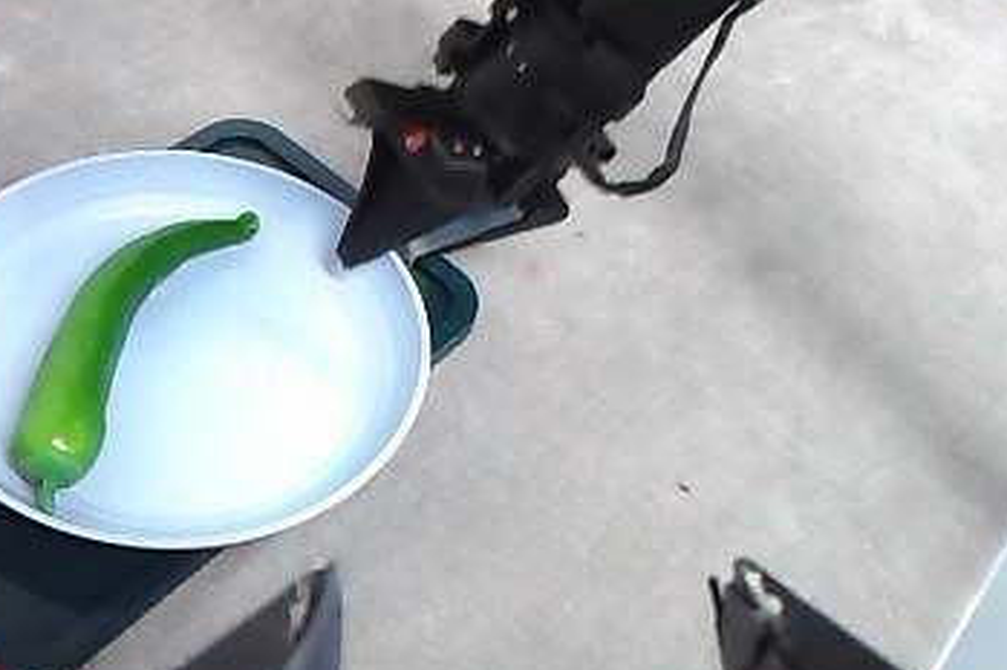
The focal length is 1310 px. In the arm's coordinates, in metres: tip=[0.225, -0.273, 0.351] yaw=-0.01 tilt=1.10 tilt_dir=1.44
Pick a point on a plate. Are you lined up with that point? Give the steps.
Plate: at (269, 411)
Spot straight below the gripper: below the picture
Offset right in the picture ~ -0.040 m
Offset up in the picture ~ 0.274 m
Picture right, in the arm's axes = (cos(yaw), sin(yaw)) = (cos(-0.01), sin(-0.01)) = (1.000, -0.010)
Picture up, in the arm's axes = (-sin(yaw), cos(yaw)) = (0.010, 1.000)
Move = offset right * picture right + offset up * picture up = -0.040 * (1.000, -0.010) + 0.274 * (0.010, 1.000) = (-0.037, 0.274) m
Target = tip + move = (0.225, -0.273) + (-0.037, 0.274) = (0.188, 0.001) m
Length of the move = sqrt((-0.037)**2 + 0.274**2) = 0.276 m
Lined up (within 0.02 m)? 0.276 >= 0.02, so no
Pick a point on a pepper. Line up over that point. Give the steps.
Pepper: at (113, 345)
Spot straight below the gripper: below the picture
Offset right in the picture ~ -0.104 m
Offset up in the picture ~ 0.286 m
Picture right, in the arm's axes = (cos(yaw), sin(yaw)) = (cos(-0.01), sin(-0.01)) = (1.000, -0.010)
Picture up, in the arm's axes = (-sin(yaw), cos(yaw)) = (0.010, 1.000)
Move = offset right * picture right + offset up * picture up = -0.104 * (1.000, -0.010) + 0.286 * (0.010, 1.000) = (-0.101, 0.287) m
Target = tip + move = (0.225, -0.273) + (-0.101, 0.287) = (0.124, 0.014) m
Length of the move = sqrt((-0.101)**2 + 0.287**2) = 0.304 m
Lined up already (within 0.02 m)? 0.304 >= 0.02, so no
